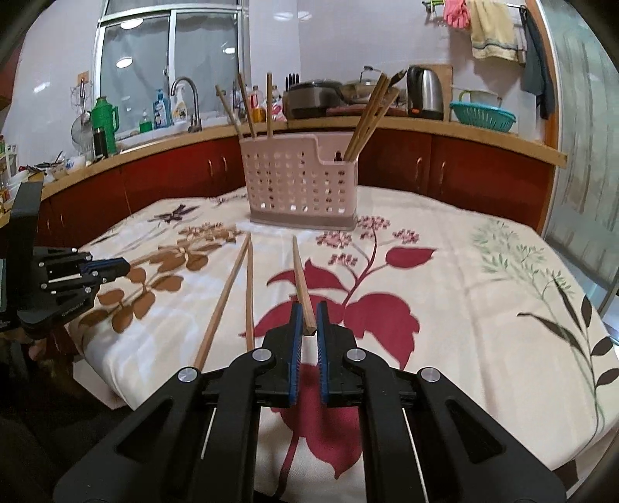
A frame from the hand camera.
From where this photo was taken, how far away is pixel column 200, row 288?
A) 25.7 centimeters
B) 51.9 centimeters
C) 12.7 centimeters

A

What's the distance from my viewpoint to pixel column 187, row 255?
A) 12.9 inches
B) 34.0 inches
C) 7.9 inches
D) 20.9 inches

A

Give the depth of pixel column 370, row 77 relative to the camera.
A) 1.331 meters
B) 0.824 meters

B

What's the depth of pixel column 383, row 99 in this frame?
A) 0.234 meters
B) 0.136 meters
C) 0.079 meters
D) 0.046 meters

A

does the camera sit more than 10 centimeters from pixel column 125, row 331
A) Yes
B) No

A

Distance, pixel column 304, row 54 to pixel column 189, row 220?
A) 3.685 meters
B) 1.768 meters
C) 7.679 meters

B

